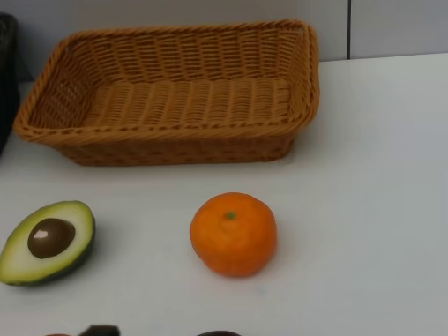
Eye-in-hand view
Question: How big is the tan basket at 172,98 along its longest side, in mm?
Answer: Tip to tip, the tan basket at 172,98 measures about 311 millimeters.

